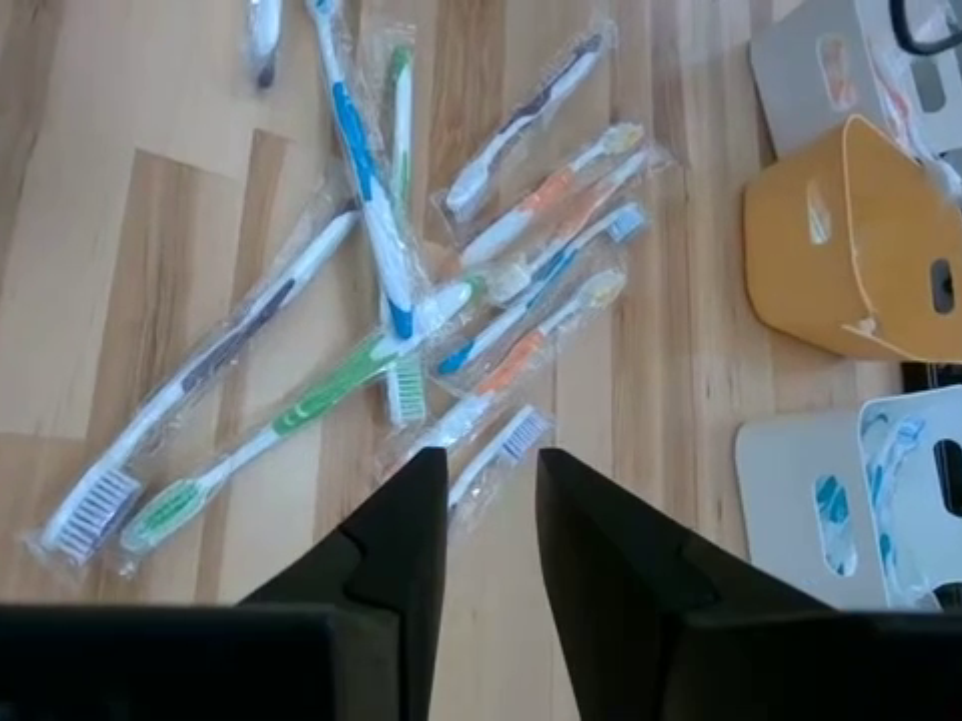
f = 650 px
Query: Is the gripper more to the left than the white bin at (794, 449) is?
1) No 2) Yes
Result: 2
Query: How far forward must the end effector still travel before its fingertips draw even with the white bin at (794, 449)?
1) 8.7 cm 2) 15.0 cm 3) 25.9 cm
Result: 3
Query: Is the white toothbrush at (467, 191) still farther away than 16 cm along the line the tool tip is pointing?
1) No 2) Yes
Result: 2
Query: With a tolerance of 4.9 cm, is the gripper pointed at the white toothbrush at (467, 191)?
1) Yes 2) No
Result: 1
